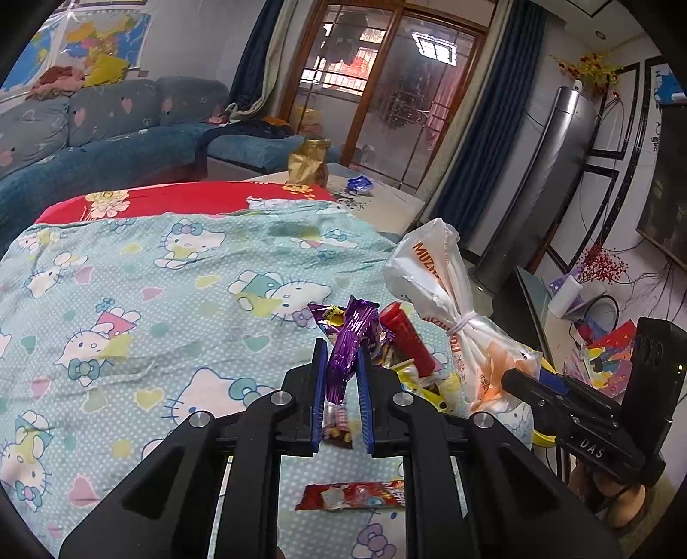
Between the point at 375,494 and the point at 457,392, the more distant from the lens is the point at 457,392.
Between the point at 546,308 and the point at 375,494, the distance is 48.2in.
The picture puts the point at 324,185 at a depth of 44.5in.
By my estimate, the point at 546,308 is 37.6in from the camera.
